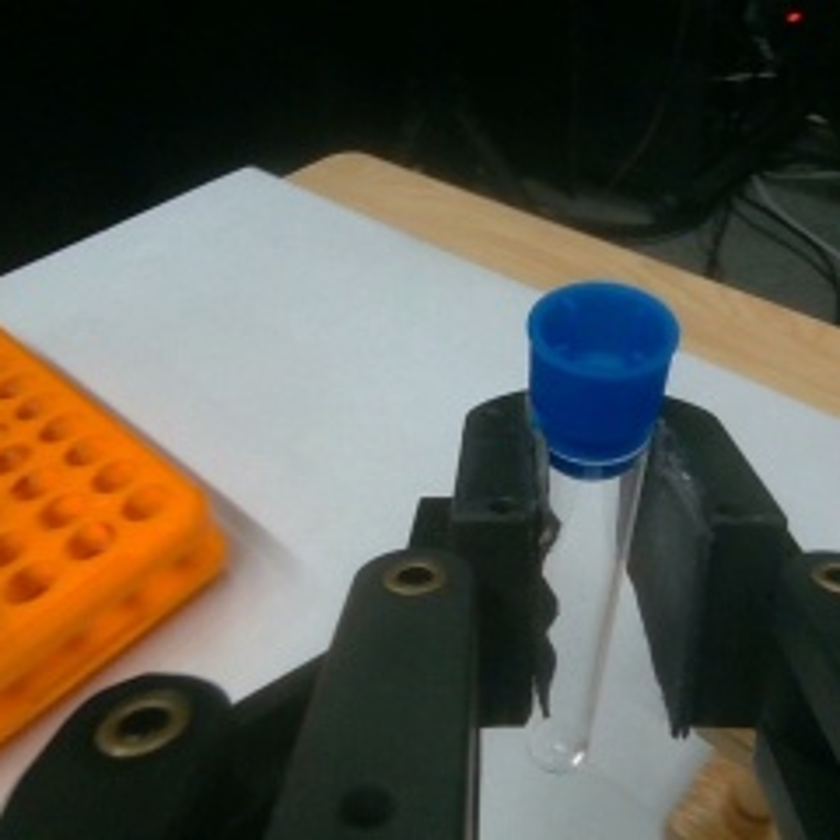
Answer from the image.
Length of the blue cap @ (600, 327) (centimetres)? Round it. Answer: 2
